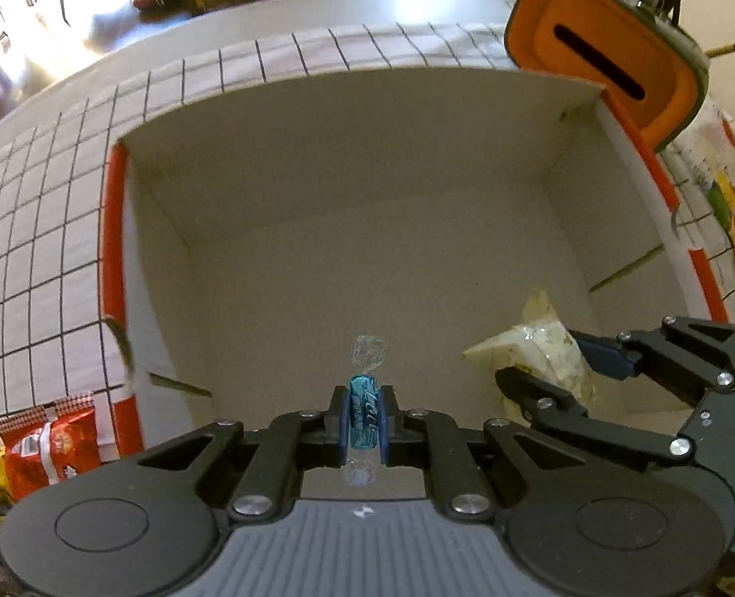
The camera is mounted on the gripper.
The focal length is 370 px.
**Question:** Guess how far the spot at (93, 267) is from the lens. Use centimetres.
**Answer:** 21.4

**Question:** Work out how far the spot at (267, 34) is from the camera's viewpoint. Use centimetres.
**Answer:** 30.4

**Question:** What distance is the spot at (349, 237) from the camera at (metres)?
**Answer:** 0.231

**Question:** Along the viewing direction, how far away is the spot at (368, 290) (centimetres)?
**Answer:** 22.2

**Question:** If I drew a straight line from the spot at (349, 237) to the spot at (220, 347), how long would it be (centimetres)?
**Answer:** 10.4

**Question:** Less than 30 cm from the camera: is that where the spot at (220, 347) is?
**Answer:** yes

